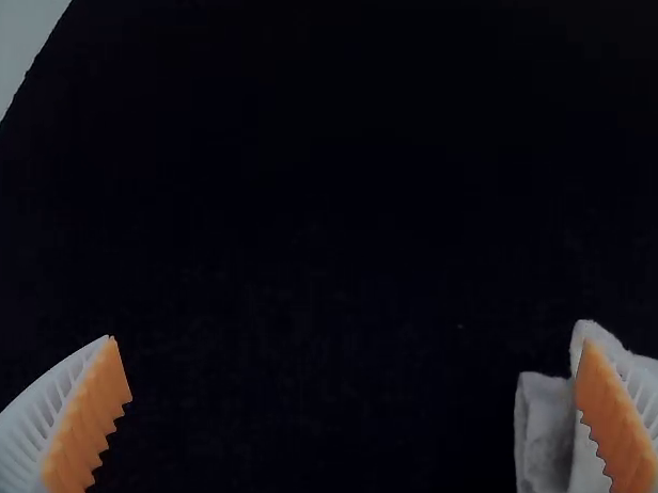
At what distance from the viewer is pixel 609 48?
47.5cm

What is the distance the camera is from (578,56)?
1.504 ft

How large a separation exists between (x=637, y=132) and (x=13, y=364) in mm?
463

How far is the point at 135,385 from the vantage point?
0.268 metres

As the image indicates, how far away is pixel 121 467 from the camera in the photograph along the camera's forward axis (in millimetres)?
243

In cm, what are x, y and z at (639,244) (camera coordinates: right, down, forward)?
(20.0, -0.2, 33.5)

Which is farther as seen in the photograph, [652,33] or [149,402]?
[652,33]

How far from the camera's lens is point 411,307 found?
0.989 feet

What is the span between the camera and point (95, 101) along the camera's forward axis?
388mm

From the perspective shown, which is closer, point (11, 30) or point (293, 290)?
point (293, 290)

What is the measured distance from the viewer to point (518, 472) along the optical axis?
236 millimetres

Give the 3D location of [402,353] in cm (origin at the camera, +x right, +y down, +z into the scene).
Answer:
(3.6, 5.3, 28.6)

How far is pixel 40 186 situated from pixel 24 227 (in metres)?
0.034

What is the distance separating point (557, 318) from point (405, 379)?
0.309 feet

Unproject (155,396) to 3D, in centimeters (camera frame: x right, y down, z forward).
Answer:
(-8.5, 7.2, 26.6)

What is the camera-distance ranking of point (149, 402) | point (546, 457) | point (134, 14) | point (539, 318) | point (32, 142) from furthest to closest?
point (134, 14), point (32, 142), point (539, 318), point (149, 402), point (546, 457)

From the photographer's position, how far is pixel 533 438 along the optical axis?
0.787 feet

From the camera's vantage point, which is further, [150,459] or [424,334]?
[424,334]

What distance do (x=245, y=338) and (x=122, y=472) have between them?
94mm

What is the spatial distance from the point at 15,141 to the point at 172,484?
0.273 m

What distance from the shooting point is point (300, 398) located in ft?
0.887

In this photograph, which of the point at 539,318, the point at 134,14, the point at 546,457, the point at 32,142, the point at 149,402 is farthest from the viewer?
the point at 134,14

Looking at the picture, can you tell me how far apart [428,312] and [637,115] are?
27.3cm
